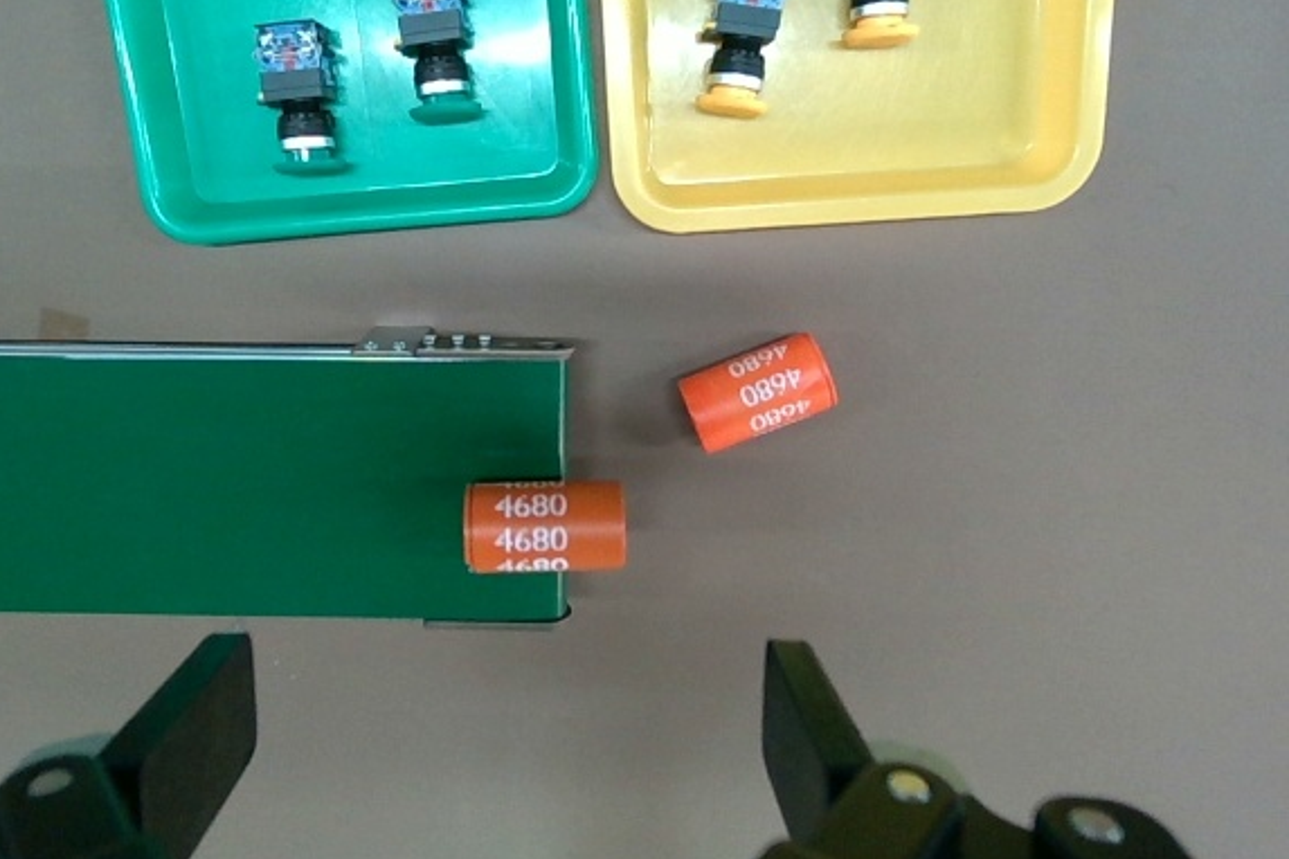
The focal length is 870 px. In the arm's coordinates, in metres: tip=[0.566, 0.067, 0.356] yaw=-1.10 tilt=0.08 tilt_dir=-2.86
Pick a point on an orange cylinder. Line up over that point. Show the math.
Orange cylinder: at (532, 527)
Going straight down, the gripper lands at: (557, 349)
Error right in the image ≈ -0.012 m
Error up in the image ≈ -0.080 m
Image right, in the arm's axes = (cos(yaw), sin(yaw)) = (cos(-1.10), sin(-1.10)) = (0.454, -0.891)
Image up, in the arm's axes = (-sin(yaw), cos(yaw)) = (0.891, 0.454)
Move = error right · image right + error up · image up = -0.012 · (0.454, -0.891) + (-0.080) · (0.891, 0.454) = (-0.077, -0.026) m
Goal = tip + move = (0.566, 0.067) + (-0.077, -0.026) = (0.489, 0.041) m
Length of the move = √((-0.077)² + (-0.026)²) = 0.081 m
Lined up already (within 0.02 m)? 0.081 ≥ 0.02, so no
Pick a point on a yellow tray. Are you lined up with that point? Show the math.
Yellow tray: at (977, 118)
Going straight down, the gripper lands at: (557, 349)
Error right in the image ≈ 0.238 m
Error up in the image ≈ 0.119 m
Image right, in the arm's axes = (cos(yaw), sin(yaw)) = (cos(-1.10), sin(-1.10)) = (0.454, -0.891)
Image up, in the arm's axes = (-sin(yaw), cos(yaw)) = (0.891, 0.454)
Move = error right · image right + error up · image up = 0.238 · (0.454, -0.891) + 0.119 · (0.891, 0.454) = (0.214, -0.158) m
Goal = tip + move = (0.566, 0.067) + (0.214, -0.158) = (0.780, -0.091) m
Length of the move = √(0.214² + (-0.158)²) = 0.266 m
Lined up (within 0.02 m)? 0.266 ≥ 0.02, so no
